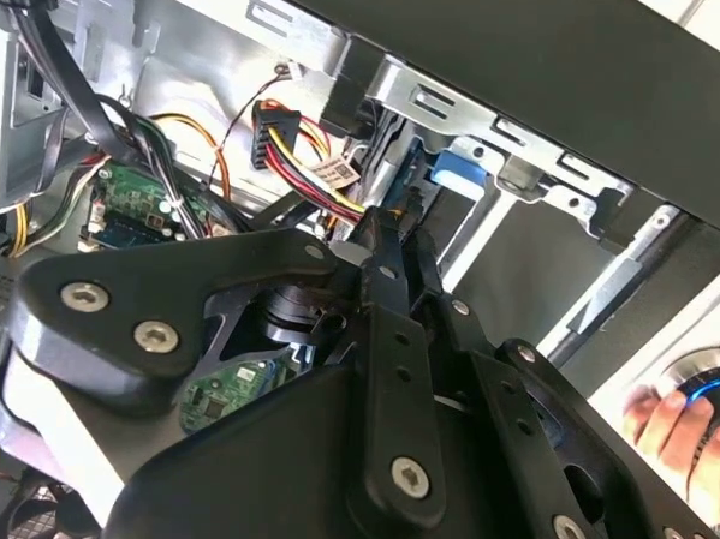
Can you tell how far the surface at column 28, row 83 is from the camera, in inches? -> I'd estimate 7.9 inches.
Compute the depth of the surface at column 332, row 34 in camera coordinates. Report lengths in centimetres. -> Roughly 12.1 centimetres from the viewpoint.
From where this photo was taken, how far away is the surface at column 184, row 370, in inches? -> The camera is 2.7 inches from the surface at column 184, row 370.
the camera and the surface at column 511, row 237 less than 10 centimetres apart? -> nope
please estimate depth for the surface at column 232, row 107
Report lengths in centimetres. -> 29.8 centimetres.
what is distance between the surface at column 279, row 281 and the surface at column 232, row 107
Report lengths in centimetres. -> About 23.1 centimetres, straight-line.
